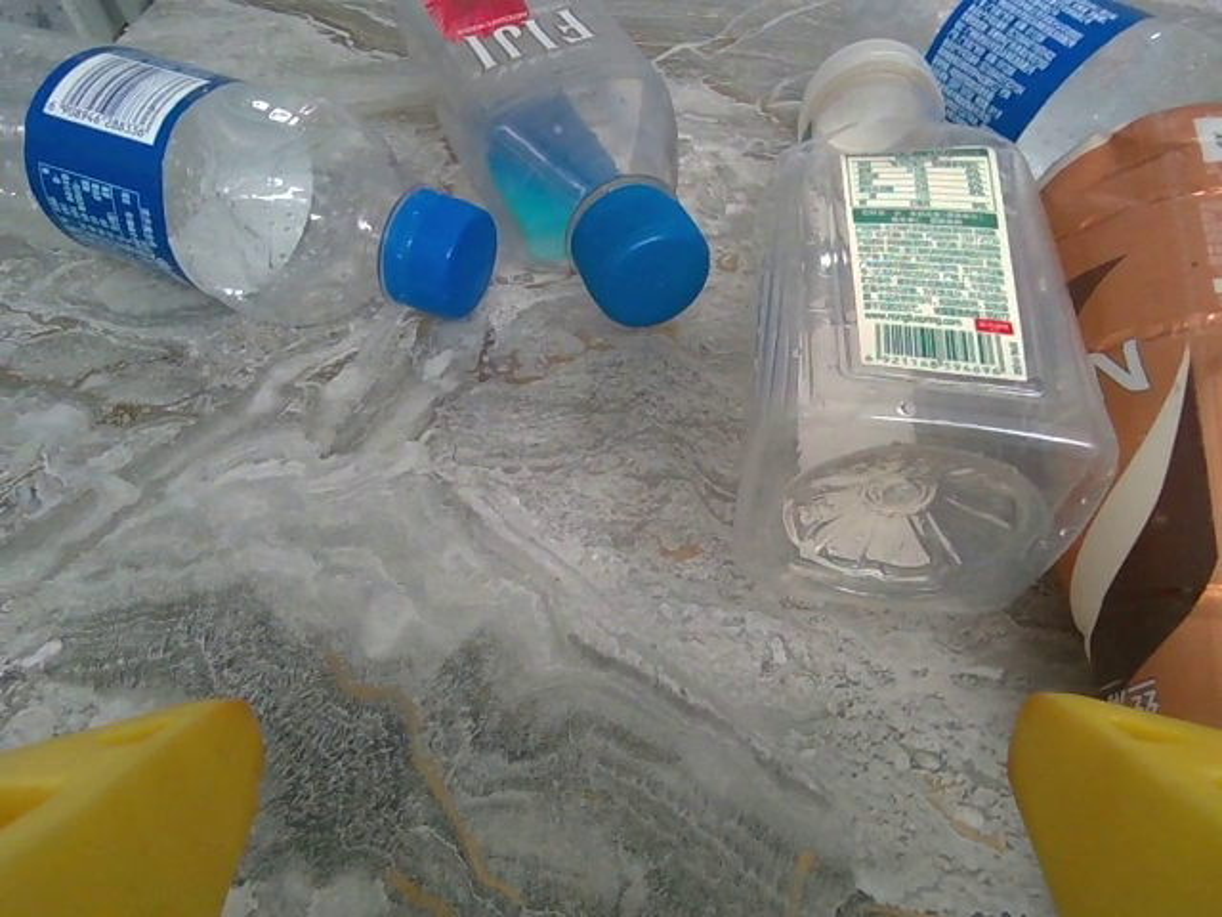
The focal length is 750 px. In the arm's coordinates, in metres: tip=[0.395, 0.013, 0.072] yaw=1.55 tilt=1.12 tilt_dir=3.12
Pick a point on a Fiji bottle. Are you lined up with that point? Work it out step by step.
Fiji bottle: at (545, 115)
Spot straight below the gripper: (631, 840)
Gap right in the image ≈ -0.022 m
Gap up in the image ≈ 0.166 m
Image right, in the arm's axes = (cos(yaw), sin(yaw)) = (cos(1.55), sin(1.55)) = (0.021, 1.000)
Image up, in the arm's axes = (-sin(yaw), cos(yaw)) = (-1.000, 0.021)
Move = gap right * image right + gap up * image up = -0.022 * (0.021, 1.000) + 0.166 * (-1.000, 0.021) = (-0.166, -0.019) m
New position = tip + move = (0.395, 0.013) + (-0.166, -0.019) = (0.229, -0.006) m
Distance to move = sqrt((-0.166)^2 + (-0.019)^2) = 0.167 m
Lined up (within 0.02 m)? 0.167 >= 0.02, so no
